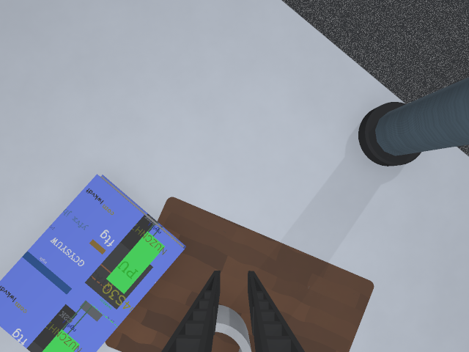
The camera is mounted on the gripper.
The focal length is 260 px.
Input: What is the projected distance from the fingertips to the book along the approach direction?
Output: 187 millimetres
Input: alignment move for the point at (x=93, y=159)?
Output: left 196 millimetres, then up 82 millimetres
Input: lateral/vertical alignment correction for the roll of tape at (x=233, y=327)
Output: left 1 millimetre, then down 124 millimetres
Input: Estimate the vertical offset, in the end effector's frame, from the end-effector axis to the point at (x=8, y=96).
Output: up 169 millimetres
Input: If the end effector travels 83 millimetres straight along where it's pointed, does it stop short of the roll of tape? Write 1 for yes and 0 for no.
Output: 1
